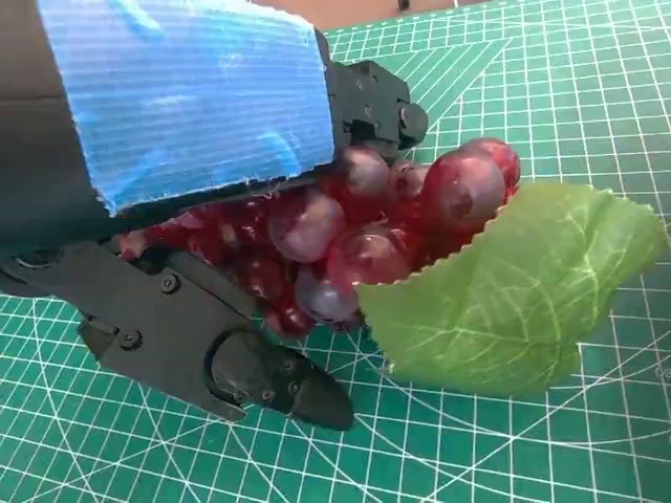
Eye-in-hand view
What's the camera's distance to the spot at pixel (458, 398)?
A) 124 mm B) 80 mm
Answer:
A
